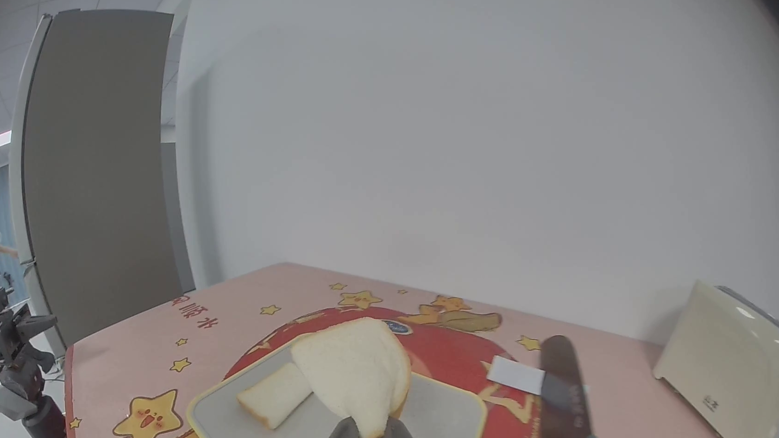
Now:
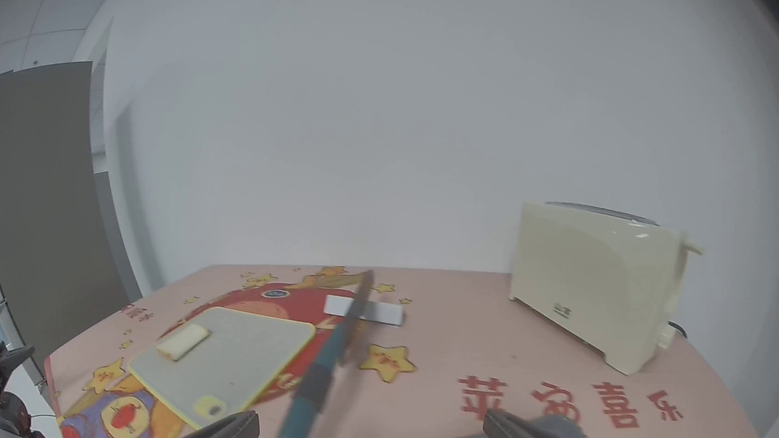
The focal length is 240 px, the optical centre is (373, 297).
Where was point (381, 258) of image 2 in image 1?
[507, 297]
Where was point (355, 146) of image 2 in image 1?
[504, 160]
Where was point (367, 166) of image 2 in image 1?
[515, 187]
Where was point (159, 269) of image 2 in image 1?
[218, 254]
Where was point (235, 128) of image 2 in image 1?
[342, 111]
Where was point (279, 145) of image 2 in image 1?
[402, 140]
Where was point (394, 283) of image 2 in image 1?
[536, 336]
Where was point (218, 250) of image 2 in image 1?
[295, 248]
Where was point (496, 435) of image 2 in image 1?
on the gripper
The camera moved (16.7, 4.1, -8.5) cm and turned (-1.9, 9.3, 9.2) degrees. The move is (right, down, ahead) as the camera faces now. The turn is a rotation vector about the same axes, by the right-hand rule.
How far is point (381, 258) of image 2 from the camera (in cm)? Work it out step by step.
Same point in image 1: (507, 297)
Lens distortion: too large to triangulate
Depth ≈ 55.6 cm
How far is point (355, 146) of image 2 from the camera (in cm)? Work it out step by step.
Same point in image 1: (504, 160)
Lens distortion: too large to triangulate
Depth ≈ 46.2 cm
